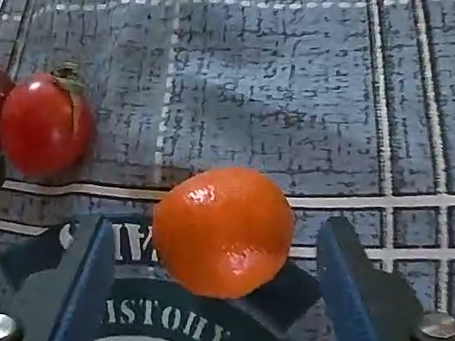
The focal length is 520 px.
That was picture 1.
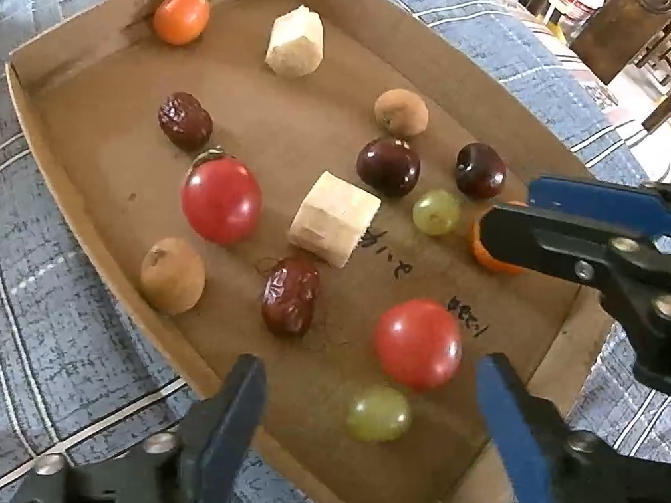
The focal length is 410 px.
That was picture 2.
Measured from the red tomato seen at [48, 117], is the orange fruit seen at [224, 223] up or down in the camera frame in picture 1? Down
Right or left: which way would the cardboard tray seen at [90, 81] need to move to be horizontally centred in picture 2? Right
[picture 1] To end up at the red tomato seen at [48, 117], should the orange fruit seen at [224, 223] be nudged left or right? Left
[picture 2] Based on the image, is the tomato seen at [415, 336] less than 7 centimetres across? Yes
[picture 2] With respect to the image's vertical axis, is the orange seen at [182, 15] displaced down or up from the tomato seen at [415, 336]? Up
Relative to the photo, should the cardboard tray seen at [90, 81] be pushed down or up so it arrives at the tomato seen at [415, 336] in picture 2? Down
